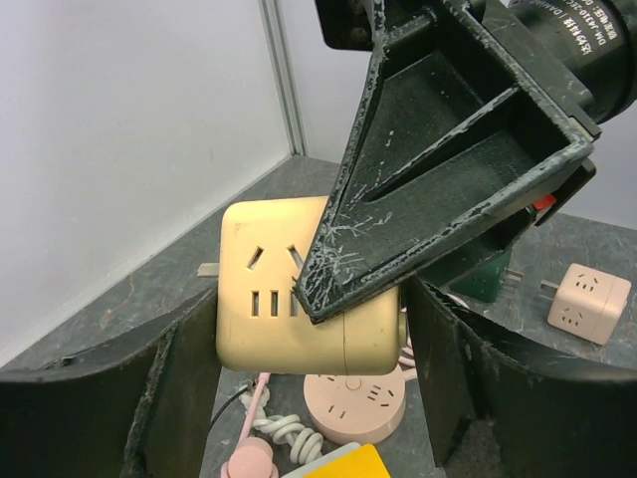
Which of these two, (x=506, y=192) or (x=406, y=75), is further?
(x=406, y=75)

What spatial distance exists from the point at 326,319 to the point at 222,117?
2.240ft

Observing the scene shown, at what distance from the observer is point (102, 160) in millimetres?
566

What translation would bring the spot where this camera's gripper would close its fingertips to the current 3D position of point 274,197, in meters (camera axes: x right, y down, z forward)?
(-0.092, -0.099, 0.585)

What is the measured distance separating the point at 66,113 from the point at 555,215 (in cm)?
70.4

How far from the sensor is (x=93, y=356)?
0.08 meters

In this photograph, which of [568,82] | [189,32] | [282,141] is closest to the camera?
[568,82]

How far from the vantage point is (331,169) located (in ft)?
2.58

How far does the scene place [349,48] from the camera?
213 mm

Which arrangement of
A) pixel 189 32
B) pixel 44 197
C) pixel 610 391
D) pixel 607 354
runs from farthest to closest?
pixel 189 32 > pixel 44 197 > pixel 607 354 > pixel 610 391

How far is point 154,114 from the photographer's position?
61.3 centimetres

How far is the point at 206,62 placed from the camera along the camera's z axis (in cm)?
66.0

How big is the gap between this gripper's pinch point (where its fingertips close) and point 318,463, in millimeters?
249

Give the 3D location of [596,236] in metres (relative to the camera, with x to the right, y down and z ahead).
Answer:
(0.375, -0.005, 0.531)

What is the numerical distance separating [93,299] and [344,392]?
0.43 meters

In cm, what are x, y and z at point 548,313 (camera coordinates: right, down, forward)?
(26.0, 8.4, 44.8)

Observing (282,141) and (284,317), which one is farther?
(282,141)

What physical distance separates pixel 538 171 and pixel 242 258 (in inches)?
3.48

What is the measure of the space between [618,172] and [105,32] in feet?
2.43

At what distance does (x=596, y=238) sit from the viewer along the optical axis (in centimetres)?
52.8

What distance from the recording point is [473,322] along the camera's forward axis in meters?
0.10

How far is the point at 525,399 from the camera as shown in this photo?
0.06 m

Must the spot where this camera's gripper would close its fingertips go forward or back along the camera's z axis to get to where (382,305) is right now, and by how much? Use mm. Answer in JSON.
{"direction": "back", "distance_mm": 36}

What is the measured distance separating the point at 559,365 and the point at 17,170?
608 mm

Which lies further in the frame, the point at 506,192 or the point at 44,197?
the point at 44,197

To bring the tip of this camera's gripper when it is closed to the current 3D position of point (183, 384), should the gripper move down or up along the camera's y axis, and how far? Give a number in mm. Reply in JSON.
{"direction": "down", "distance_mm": 17}

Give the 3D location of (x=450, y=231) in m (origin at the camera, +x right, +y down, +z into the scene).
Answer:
(0.033, -0.002, 0.100)
